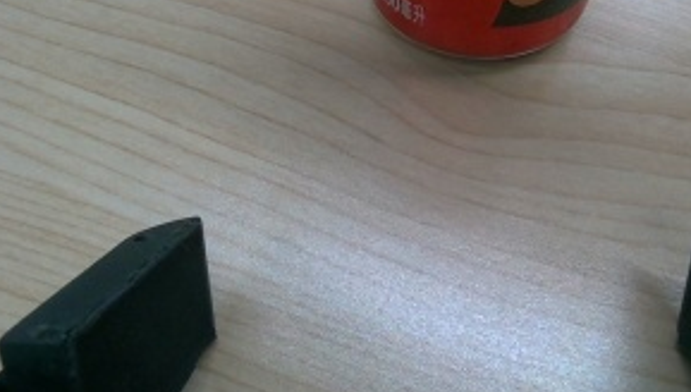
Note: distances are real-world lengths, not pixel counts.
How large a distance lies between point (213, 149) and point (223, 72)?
0.023m

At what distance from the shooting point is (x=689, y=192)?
10.6 cm

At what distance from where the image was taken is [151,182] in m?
0.120

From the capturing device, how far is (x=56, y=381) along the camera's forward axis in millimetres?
60

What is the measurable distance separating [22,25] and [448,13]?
0.369 ft

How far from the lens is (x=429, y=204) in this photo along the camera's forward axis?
0.362ft

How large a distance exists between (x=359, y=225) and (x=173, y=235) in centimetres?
4.0

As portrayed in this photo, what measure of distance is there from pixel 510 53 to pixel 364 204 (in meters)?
0.051

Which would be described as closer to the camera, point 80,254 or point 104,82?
point 80,254

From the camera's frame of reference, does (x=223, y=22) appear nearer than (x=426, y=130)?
No

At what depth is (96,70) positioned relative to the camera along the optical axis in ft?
0.450

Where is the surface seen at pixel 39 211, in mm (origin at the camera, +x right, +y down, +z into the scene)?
(-65, 3, 119)

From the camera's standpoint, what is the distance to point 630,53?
0.126 metres

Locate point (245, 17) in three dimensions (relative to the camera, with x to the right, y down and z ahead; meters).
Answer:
(-0.026, -0.047, 0.142)

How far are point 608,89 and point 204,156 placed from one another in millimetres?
97

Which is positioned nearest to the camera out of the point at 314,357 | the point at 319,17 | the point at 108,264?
the point at 108,264

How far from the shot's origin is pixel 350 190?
0.373 feet

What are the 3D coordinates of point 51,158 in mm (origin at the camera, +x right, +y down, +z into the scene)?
(-66, -8, 125)

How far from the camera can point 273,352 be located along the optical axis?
0.323 ft

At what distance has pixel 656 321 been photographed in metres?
0.094

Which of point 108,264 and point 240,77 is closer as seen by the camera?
point 108,264

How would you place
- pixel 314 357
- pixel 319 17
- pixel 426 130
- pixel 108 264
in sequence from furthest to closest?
pixel 319 17, pixel 426 130, pixel 314 357, pixel 108 264
